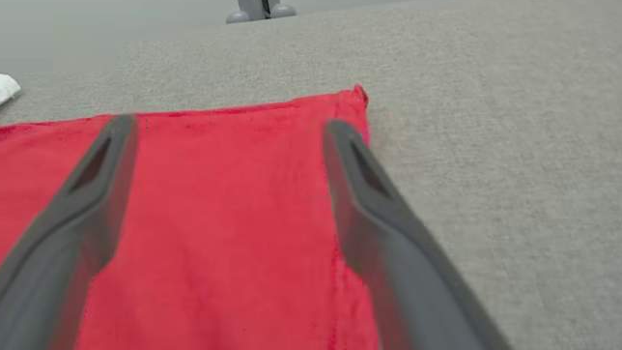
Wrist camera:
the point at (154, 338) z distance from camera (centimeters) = 19
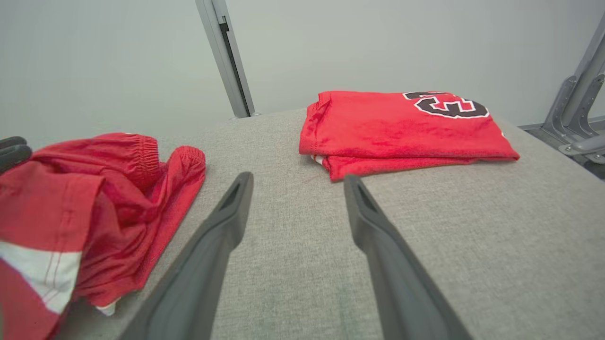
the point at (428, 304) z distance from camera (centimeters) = 6
